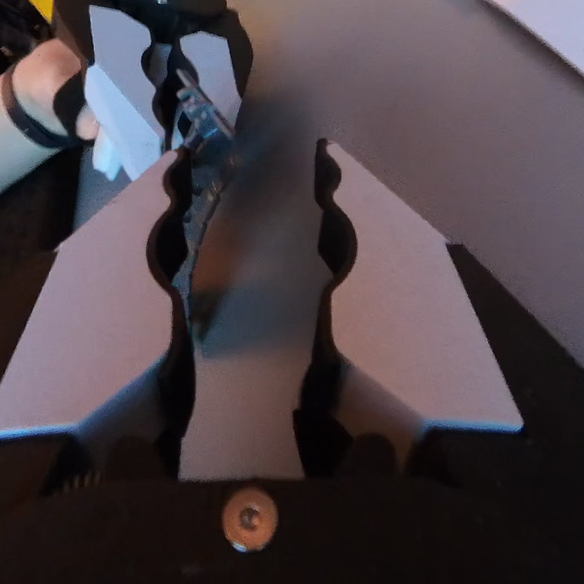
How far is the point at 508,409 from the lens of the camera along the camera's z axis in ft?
0.24

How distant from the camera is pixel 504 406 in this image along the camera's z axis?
7.2 cm

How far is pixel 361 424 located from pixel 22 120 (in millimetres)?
318

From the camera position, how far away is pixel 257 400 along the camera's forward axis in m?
0.18

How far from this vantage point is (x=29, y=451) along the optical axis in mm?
64

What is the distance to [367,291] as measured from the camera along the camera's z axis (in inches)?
3.41

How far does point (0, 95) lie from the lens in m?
0.29

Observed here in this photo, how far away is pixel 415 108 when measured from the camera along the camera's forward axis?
7.05 inches

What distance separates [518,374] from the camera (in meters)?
0.08

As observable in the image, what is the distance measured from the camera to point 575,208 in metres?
0.14

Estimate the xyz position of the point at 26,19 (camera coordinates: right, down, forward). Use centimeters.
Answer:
(-183.6, -186.4, 280.9)

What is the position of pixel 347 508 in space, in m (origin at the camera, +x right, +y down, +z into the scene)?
(0.006, 0.022, 0.058)

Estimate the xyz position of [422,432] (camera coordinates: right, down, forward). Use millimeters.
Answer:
(17, 17, 70)
